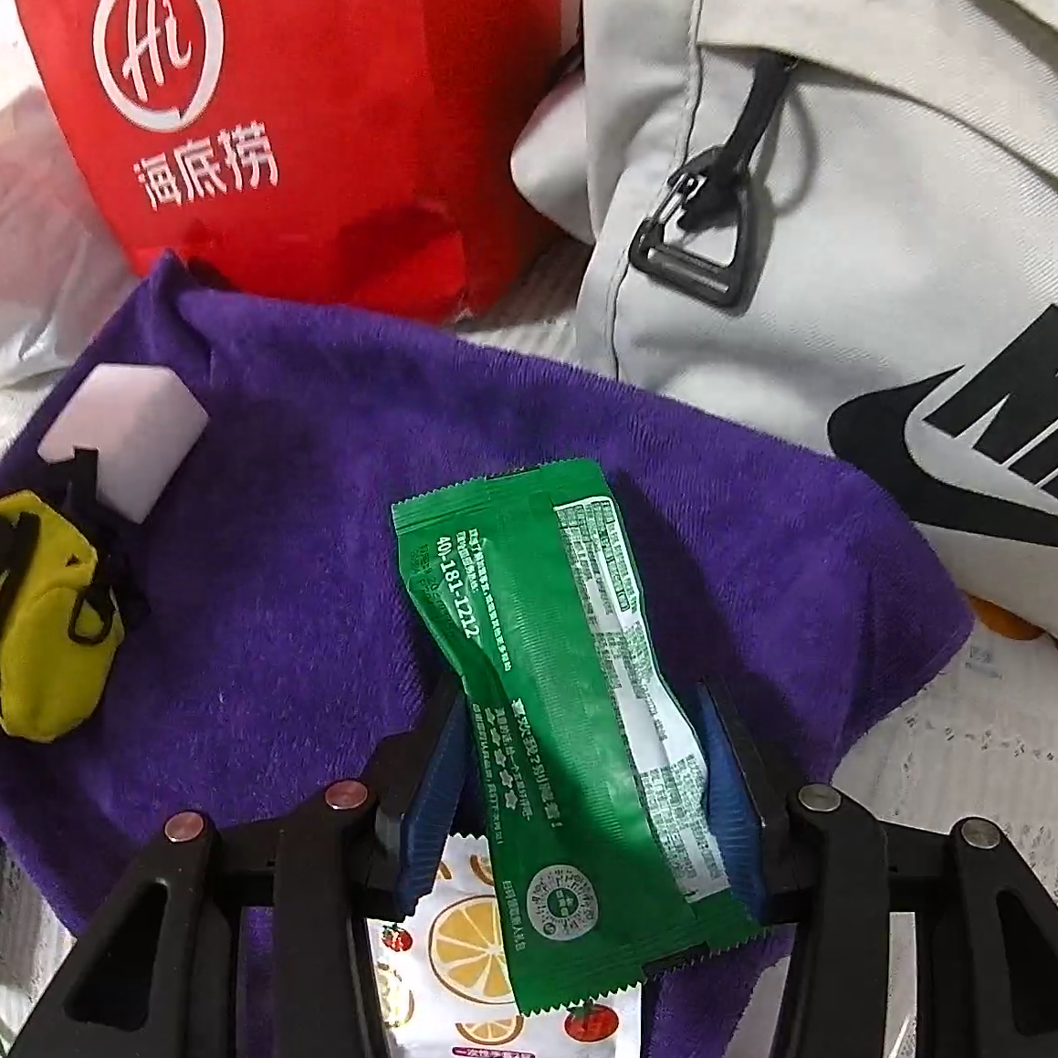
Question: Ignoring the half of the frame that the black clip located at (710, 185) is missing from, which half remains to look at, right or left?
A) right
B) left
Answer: A

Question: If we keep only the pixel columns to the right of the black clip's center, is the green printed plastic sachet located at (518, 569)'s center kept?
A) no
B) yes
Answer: A

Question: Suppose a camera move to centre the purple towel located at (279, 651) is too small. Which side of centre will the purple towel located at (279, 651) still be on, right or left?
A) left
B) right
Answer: A

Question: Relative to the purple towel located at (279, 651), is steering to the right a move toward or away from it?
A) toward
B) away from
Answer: B

